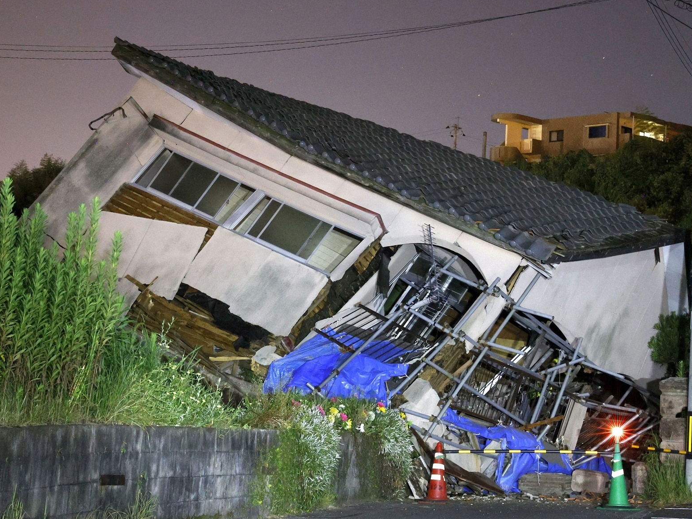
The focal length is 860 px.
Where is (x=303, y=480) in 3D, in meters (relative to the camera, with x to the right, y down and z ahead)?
(-0.49, 2.58, 10.09)

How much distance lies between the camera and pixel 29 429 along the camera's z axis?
6227 millimetres

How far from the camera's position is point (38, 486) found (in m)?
6.31

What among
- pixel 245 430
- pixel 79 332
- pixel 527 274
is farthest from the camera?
pixel 527 274

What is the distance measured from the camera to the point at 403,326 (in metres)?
16.3

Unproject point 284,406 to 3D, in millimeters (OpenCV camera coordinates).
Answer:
(-740, 1758, 10356)

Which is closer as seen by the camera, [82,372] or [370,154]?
[82,372]

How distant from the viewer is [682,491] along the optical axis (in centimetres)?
1208

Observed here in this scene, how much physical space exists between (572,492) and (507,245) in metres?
4.30

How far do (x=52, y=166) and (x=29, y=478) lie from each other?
42445 millimetres

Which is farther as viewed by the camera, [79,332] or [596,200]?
[596,200]

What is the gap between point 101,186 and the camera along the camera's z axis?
17.1 meters

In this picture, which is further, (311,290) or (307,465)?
(311,290)

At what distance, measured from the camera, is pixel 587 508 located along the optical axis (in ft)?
38.2

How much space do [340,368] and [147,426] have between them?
737 centimetres

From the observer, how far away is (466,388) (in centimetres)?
1547

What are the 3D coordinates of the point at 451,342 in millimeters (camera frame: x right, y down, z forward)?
(1888, 1487, 15502)

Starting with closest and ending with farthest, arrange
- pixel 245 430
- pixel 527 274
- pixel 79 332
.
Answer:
1. pixel 79 332
2. pixel 245 430
3. pixel 527 274

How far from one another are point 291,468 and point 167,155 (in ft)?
30.7

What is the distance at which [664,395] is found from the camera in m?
13.4

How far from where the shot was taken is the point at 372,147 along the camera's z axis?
1901 cm

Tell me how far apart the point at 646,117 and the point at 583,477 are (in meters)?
53.2

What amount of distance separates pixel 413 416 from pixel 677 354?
214 inches
